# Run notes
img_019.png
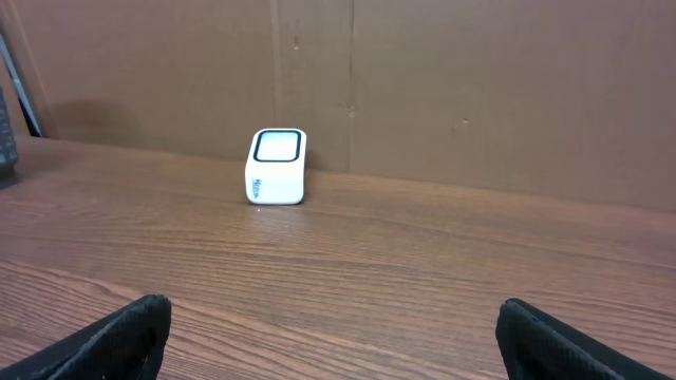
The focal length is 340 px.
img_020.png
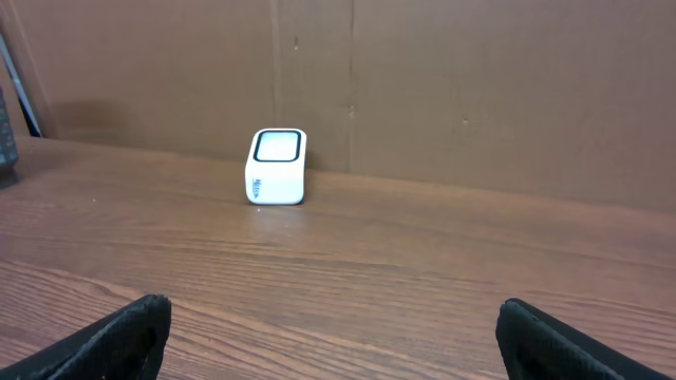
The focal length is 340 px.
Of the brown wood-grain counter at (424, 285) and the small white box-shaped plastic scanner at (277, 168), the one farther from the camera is the small white box-shaped plastic scanner.
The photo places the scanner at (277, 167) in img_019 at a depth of 20.4 in.
